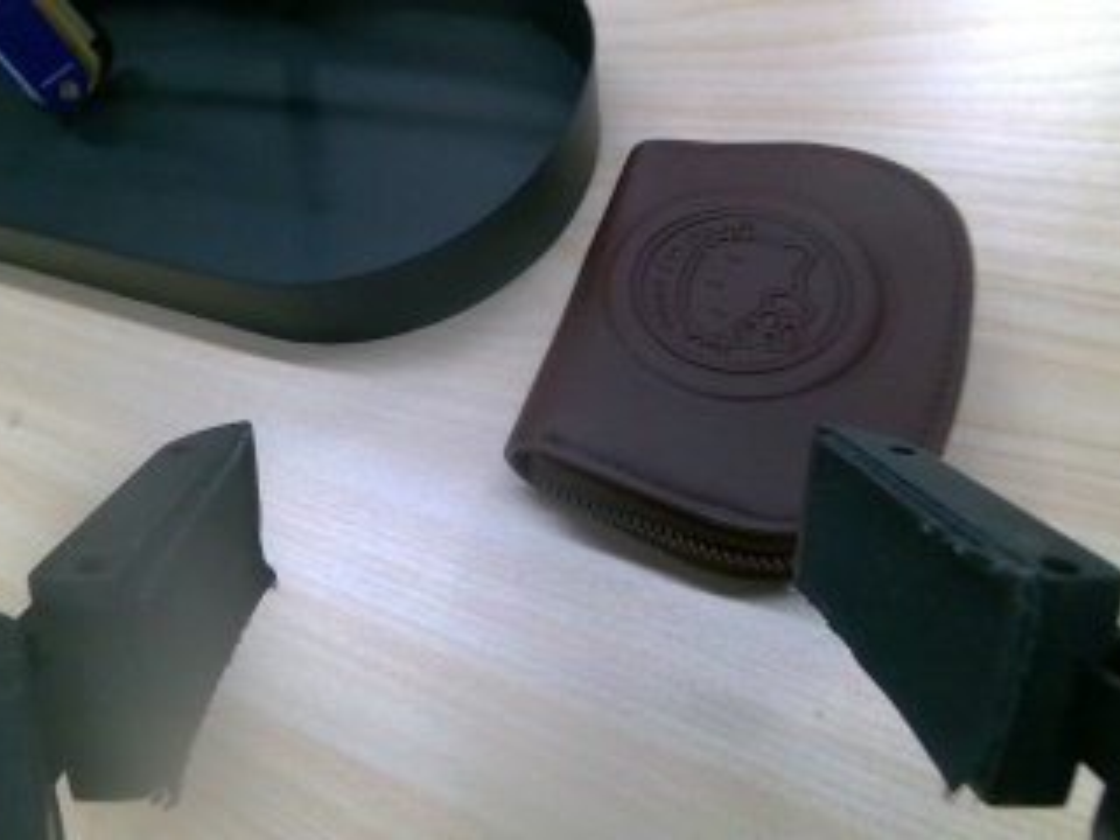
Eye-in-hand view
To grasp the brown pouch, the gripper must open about 8.4 centimetres.
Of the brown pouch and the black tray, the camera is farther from the black tray.
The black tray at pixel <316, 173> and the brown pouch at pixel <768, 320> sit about 16.1 centimetres from each other.
